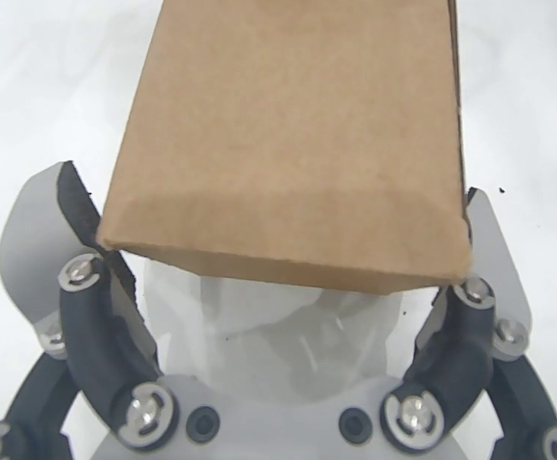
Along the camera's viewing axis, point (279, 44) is 89 millimetres out.
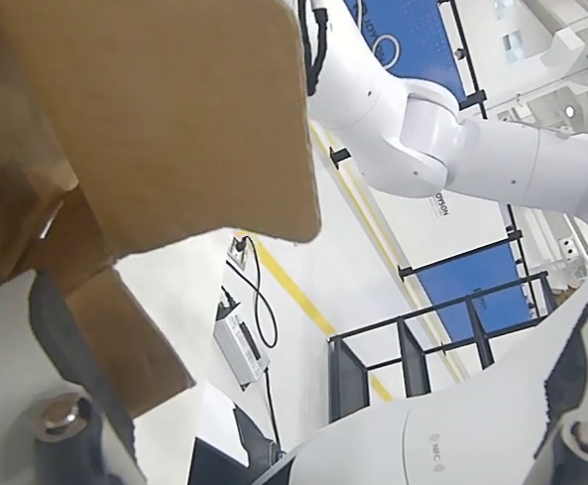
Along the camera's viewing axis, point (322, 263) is 2702 millimetres out.
